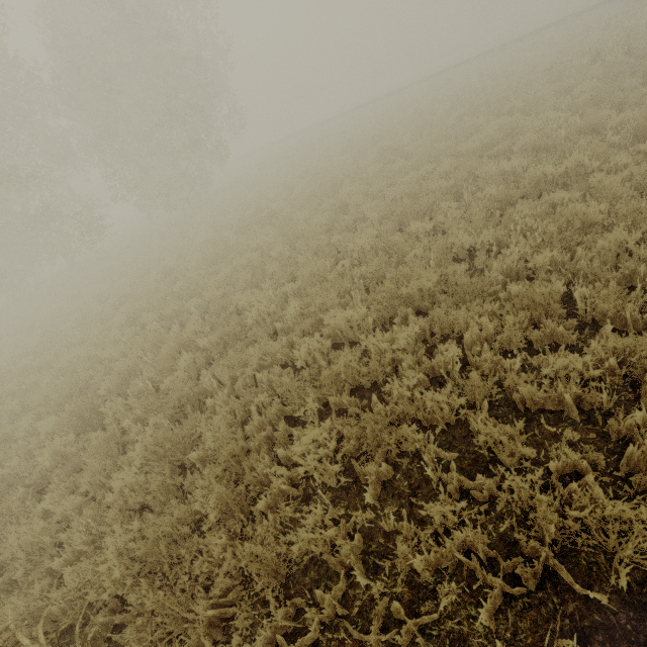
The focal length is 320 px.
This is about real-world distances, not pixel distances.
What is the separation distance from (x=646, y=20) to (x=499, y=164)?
661 inches

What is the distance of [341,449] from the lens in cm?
406

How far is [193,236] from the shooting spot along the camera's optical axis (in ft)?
54.5

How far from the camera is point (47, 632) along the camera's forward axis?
3682 mm

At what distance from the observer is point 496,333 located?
14.9 feet

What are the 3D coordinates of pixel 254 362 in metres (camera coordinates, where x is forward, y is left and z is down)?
(5.84, 1.25, 0.70)

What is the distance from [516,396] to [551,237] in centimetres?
305

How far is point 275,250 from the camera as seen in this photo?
908cm

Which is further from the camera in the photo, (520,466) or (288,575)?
(288,575)

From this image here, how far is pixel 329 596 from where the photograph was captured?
271 cm

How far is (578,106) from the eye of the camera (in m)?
9.47

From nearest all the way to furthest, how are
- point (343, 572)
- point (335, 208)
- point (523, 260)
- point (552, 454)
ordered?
point (343, 572) → point (552, 454) → point (523, 260) → point (335, 208)

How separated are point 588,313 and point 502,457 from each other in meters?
2.45

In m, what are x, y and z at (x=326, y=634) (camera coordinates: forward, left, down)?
(2.73, -0.02, 2.63)

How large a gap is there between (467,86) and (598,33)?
5918 millimetres

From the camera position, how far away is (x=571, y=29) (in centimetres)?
2094

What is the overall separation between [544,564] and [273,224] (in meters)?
11.4

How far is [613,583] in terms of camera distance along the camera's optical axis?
2344 mm

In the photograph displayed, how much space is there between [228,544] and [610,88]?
13878mm

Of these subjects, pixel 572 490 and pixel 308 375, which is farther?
pixel 308 375

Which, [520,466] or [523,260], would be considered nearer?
[520,466]

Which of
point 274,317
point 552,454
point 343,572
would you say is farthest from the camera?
point 274,317

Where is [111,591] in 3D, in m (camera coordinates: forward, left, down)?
(3.62, 2.37, 3.00)
